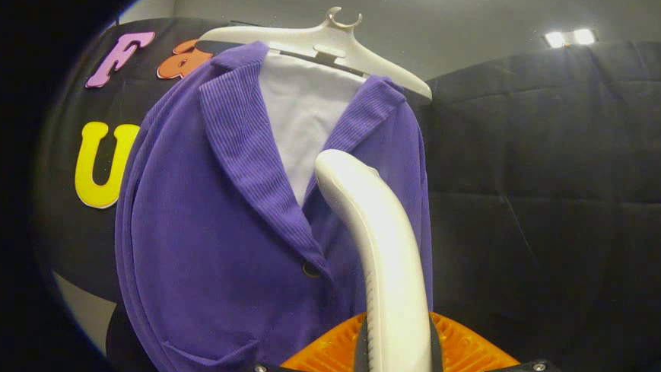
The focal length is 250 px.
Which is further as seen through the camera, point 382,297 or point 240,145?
point 240,145

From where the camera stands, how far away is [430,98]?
0.387 metres

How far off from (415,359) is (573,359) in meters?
0.684

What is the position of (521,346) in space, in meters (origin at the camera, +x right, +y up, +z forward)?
(0.469, -0.491, 0.372)

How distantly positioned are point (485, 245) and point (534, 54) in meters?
0.790

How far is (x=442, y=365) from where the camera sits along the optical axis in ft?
0.212

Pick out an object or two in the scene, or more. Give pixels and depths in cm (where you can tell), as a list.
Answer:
- garment steamer (385, 265): 11.3 cm
- purple corduroy jacket (209, 249): 21.0 cm
- pale hanger (331, 39)

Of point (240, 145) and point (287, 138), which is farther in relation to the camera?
point (287, 138)

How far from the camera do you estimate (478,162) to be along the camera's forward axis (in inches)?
26.11

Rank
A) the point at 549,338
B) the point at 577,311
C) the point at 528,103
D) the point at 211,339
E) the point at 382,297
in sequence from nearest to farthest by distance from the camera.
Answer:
the point at 382,297 → the point at 211,339 → the point at 577,311 → the point at 549,338 → the point at 528,103

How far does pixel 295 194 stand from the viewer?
0.826 ft

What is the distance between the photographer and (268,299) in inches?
8.65

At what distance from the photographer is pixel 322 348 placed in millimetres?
91

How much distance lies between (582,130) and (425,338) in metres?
0.696

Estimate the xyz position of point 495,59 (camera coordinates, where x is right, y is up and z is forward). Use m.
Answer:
(0.579, 0.593, 0.694)

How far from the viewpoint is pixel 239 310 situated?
21.1 cm

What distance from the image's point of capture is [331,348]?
91 mm
